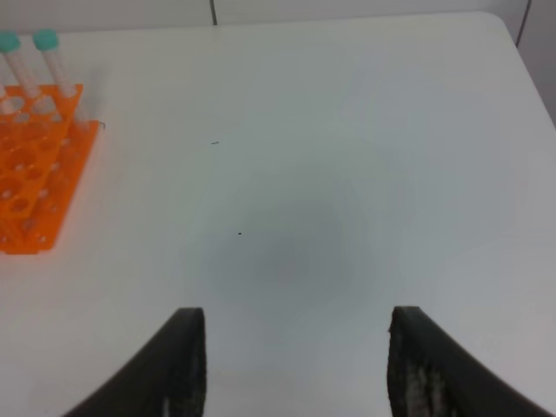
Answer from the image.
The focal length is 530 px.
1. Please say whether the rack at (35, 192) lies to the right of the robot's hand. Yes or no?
no
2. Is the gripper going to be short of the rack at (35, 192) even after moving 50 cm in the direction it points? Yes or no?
no
